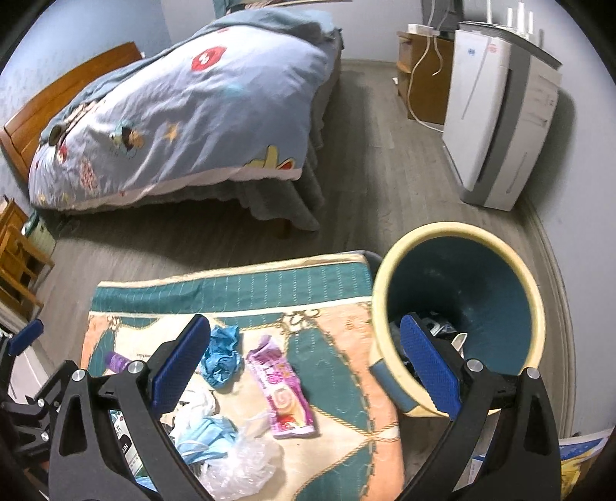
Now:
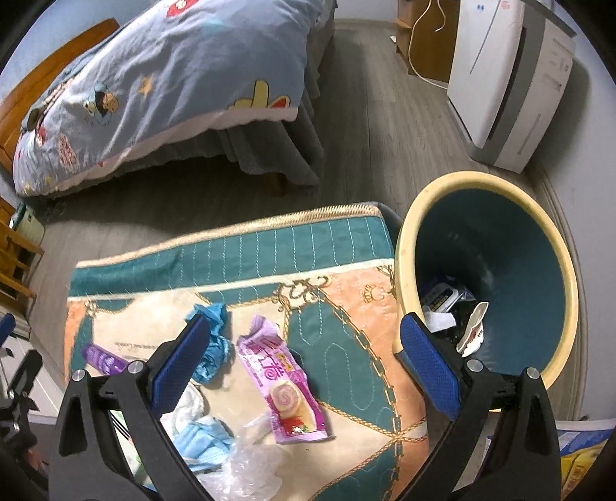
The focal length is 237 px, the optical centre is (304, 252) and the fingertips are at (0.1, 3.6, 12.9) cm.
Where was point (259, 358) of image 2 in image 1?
[264, 368]
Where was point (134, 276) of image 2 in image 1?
[159, 300]
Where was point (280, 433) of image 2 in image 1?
[277, 427]
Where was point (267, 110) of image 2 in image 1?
[276, 171]
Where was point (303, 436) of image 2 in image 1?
[296, 430]
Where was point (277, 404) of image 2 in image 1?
[276, 403]
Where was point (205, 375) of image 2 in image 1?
[220, 379]
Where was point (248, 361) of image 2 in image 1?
[255, 369]
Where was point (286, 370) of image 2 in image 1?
[285, 377]
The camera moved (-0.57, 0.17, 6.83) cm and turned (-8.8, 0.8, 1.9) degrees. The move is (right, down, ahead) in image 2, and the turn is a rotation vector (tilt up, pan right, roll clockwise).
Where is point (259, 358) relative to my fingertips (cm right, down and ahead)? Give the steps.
In image 1: (264, 368)
Lens distortion: too large to triangulate
Depth by eye ≈ 17.8 cm
Right of the camera ≈ -3.7 cm
Down from the camera ≈ 8.7 cm
From the fingertips = (right, down, depth) − fingertips = (-3.7, 8.7, 17.8) − (0.1, 3.6, 12.9) = (-3.8, 5.1, 4.9) cm
If I closed now, would that point be between the fingertips? no
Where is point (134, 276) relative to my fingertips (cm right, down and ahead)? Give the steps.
In image 1: (159, 300)
Lens distortion: too large to triangulate
Depth by eye ≈ 24.3 cm
Right of the camera ≈ -21.7 cm
Down from the camera ≈ 3.1 cm
From the fingertips = (right, down, depth) − fingertips = (-21.7, 3.1, 24.3) − (0.1, 3.6, 12.9) = (-21.8, -0.5, 11.4) cm
If I closed now, would that point be between the fingertips? no
